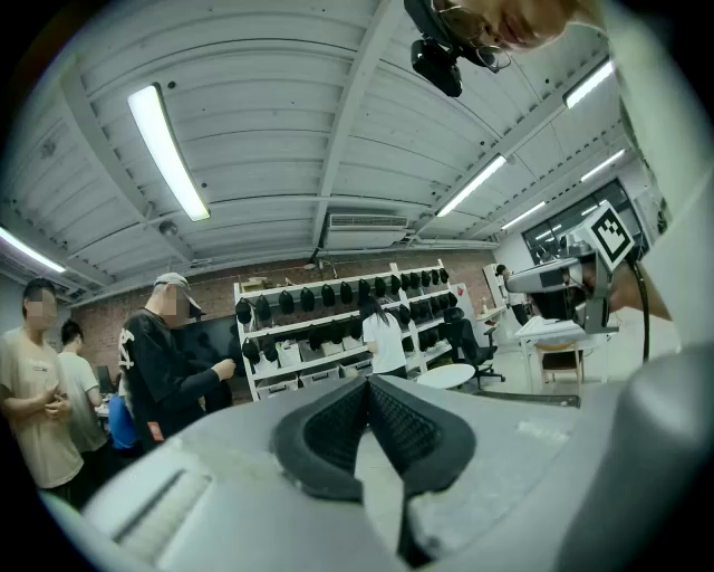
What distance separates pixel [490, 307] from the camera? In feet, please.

Roughly 12.9 ft.

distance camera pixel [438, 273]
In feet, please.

8.5 ft or so.

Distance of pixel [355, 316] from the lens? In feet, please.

Close to 6.4 ft.

